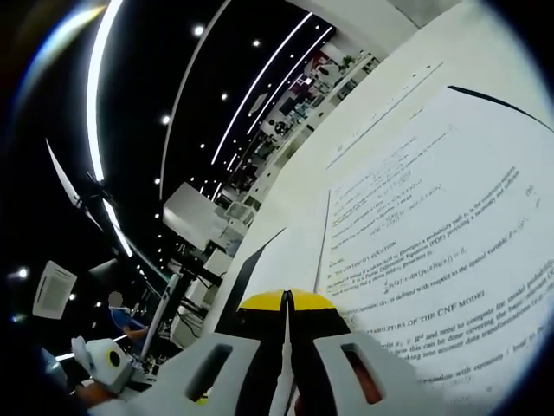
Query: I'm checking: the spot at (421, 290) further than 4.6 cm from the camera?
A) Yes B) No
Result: A
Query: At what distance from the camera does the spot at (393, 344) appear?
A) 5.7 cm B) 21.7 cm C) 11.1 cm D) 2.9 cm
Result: A
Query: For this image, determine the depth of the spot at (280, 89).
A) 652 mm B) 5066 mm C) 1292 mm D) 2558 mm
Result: B
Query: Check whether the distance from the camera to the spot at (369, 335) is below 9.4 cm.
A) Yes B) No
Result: A
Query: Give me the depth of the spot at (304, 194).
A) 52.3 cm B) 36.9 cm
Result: B
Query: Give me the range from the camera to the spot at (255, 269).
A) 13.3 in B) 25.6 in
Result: A
